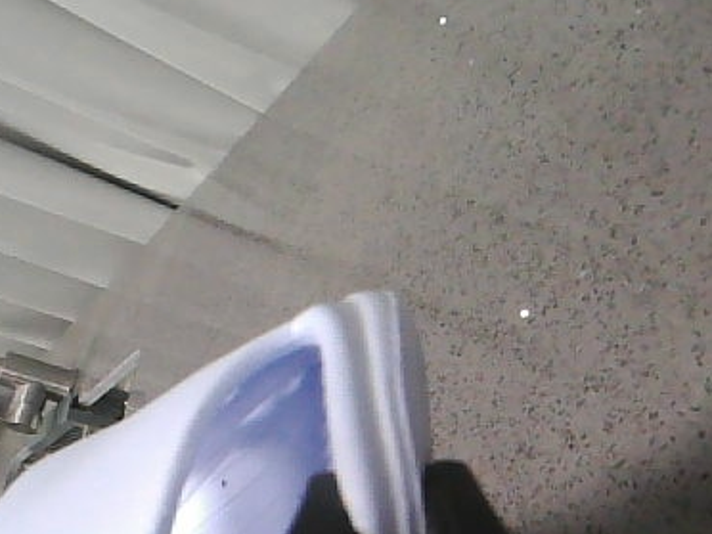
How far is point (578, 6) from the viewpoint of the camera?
0.451 m

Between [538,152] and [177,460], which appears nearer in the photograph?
[177,460]

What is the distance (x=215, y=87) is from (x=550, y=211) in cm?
53.4

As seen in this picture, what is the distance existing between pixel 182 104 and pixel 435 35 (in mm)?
375

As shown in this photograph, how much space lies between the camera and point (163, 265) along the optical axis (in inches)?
40.61

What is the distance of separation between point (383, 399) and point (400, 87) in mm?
517

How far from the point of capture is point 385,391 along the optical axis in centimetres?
11.4

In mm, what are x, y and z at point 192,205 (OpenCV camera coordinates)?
(-176, -66, 1017)

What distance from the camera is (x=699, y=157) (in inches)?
13.13

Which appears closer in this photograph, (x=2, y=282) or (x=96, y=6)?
(x=96, y=6)

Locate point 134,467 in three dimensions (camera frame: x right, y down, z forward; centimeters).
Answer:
(-3.7, 3.4, 15.9)

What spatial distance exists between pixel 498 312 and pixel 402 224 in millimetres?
136

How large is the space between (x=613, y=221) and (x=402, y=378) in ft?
0.873

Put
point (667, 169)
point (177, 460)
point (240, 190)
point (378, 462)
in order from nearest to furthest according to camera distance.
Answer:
1. point (378, 462)
2. point (177, 460)
3. point (667, 169)
4. point (240, 190)

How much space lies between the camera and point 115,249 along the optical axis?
1.177 meters

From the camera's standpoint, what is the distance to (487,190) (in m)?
0.461

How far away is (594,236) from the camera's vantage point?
36.9 cm

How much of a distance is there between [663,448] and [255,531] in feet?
0.573

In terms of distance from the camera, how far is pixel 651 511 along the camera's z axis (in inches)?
11.44

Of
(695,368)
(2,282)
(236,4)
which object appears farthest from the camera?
(2,282)

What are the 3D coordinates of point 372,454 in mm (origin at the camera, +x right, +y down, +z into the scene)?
(2, 21, 106)

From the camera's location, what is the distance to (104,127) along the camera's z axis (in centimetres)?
96.6

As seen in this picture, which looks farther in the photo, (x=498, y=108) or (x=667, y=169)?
(x=498, y=108)
